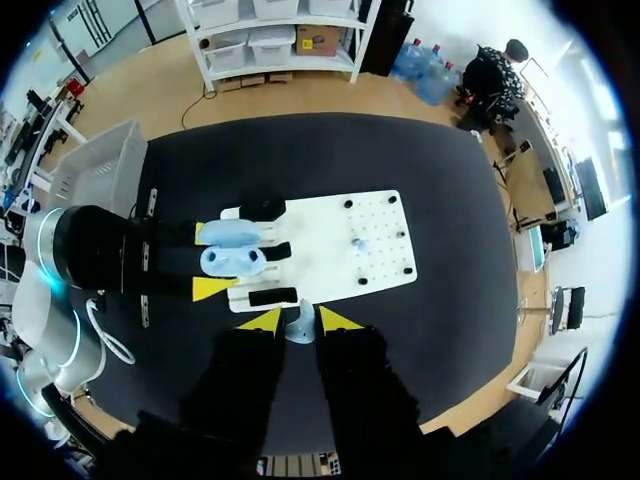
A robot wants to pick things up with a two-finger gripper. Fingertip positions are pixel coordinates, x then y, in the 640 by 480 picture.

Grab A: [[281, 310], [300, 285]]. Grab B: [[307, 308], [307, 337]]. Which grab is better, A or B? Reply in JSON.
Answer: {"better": "A", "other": "misses"}

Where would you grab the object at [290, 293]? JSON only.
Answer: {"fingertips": [[271, 281], [276, 310]]}

